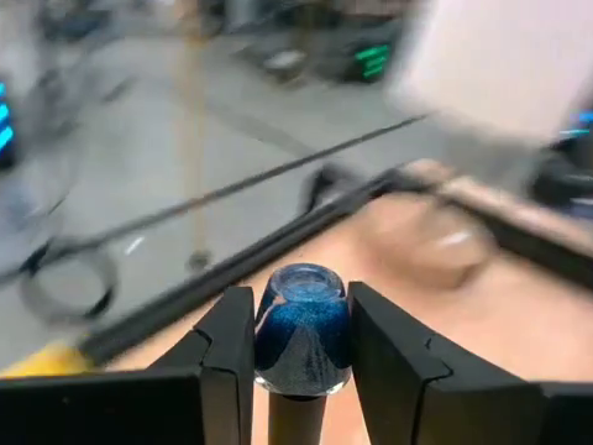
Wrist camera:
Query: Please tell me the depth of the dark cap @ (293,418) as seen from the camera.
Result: About 10.4 cm.
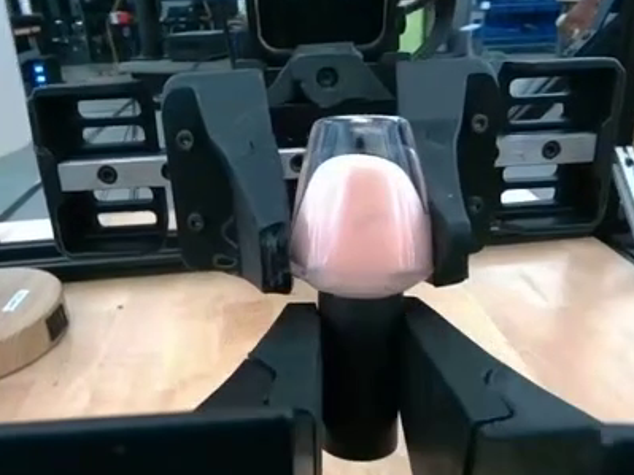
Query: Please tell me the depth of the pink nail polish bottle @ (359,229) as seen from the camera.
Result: About 8.8 cm.
